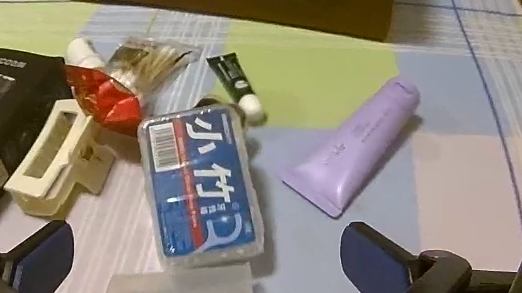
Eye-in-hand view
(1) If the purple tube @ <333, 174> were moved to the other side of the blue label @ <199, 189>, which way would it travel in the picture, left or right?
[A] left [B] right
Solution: [A]
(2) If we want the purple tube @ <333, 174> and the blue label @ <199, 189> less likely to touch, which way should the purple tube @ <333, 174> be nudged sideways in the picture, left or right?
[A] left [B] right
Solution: [B]
